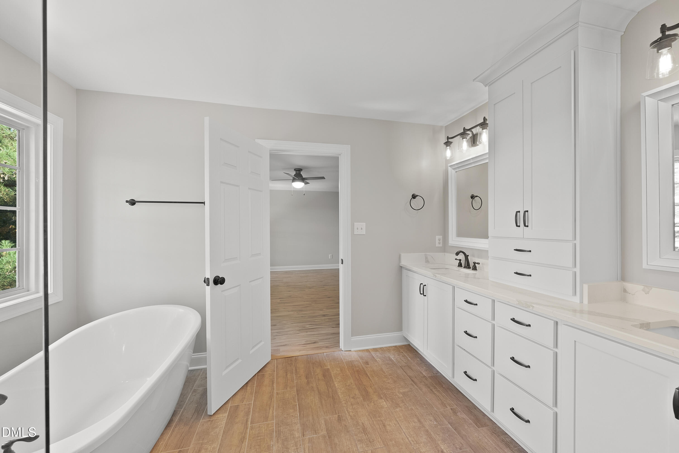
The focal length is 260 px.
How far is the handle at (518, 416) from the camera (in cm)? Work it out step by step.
Edges: (509, 408), (529, 423)
True span ≈ 13.6 cm
Span in pixels = √((529 − 509)² + (423 − 408)²) = 25 px
Distance from the camera = focal length × true span / span in pixels = 260 × 13.6 / 25 = 141.4 cm
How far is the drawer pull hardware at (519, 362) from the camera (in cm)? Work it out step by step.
Edges: (510, 357), (529, 368)
True span ≈ 12.2 cm
Span in pixels = √((529 − 510)² + (368 − 357)²) = 22 px
Distance from the camera = focal length × true span / span in pixels = 260 × 12.2 / 22 = 144.2 cm
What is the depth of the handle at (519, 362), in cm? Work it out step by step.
Edges: (510, 357), (529, 368)
True span ≈ 12.2 cm
Span in pixels = √((529 − 510)² + (368 − 357)²) = 22 px
Distance from the camera = focal length × true span / span in pixels = 260 × 12.2 / 22 = 144.2 cm
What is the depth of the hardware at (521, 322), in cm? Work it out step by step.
Edges: (510, 318), (530, 326)
True span ≈ 11.9 cm
Span in pixels = √((530 − 510)² + (326 − 318)²) = 22 px
Distance from the camera = focal length × true span / span in pixels = 260 × 11.9 / 22 = 140.6 cm
